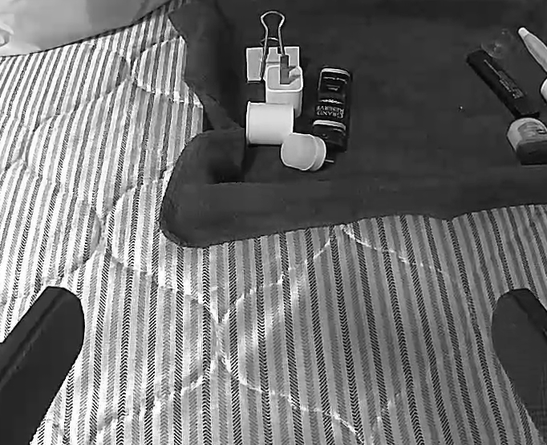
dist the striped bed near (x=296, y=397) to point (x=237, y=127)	0.175 metres.
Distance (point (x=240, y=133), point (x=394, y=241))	0.120 metres.
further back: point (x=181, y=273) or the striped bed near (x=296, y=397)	Point (x=181, y=273).
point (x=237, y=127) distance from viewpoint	0.321 metres.
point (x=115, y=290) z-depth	0.288 metres.
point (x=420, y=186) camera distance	0.284 metres.
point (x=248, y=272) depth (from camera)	0.296 metres.
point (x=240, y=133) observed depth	0.314 metres.
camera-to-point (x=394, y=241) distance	0.306 metres.
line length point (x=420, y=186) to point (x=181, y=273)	0.153 metres.
